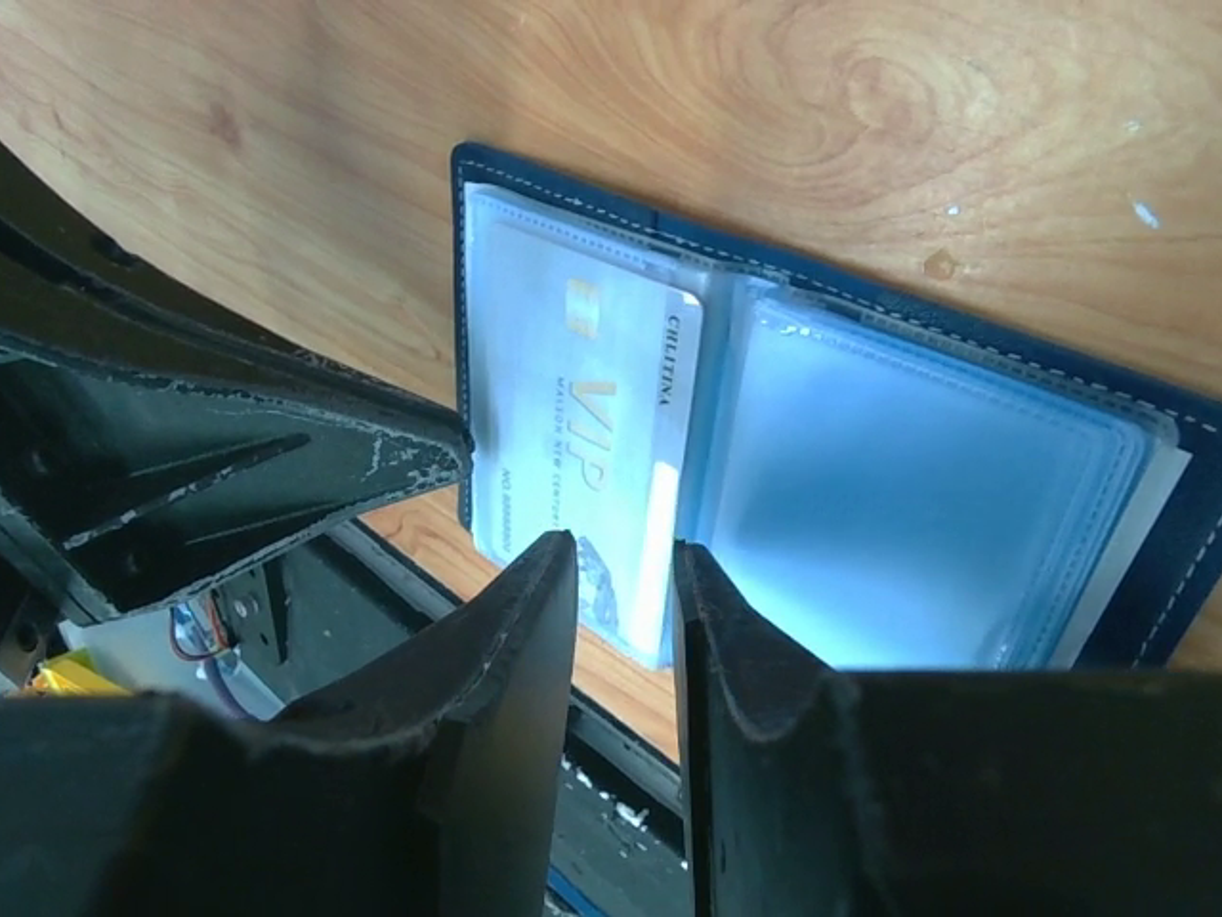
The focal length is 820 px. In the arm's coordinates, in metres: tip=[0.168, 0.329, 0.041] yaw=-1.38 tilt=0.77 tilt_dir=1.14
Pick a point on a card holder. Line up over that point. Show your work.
Card holder: pixel (934, 476)
Going straight down, the gripper lands at: (681, 513)
Error right in the image ≈ 0.047 m
Error up in the image ≈ 0.022 m
Image right, in the arm's axes = (cos(yaw), sin(yaw)) = (cos(-1.38), sin(-1.38)) = (0.190, -0.982)
Image up, in the arm's axes = (-sin(yaw), cos(yaw)) = (0.982, 0.190)
Move = error right × image right + error up × image up = 0.047 × (0.190, -0.982) + 0.022 × (0.982, 0.190) = (0.031, -0.042) m
Target = tip + move = (0.168, 0.329) + (0.031, -0.042) = (0.199, 0.287) m
Distance to move = √(0.031² + (-0.042)²) = 0.052 m
Lined up already (within 0.02 m)? 0.052 ≥ 0.02, so no
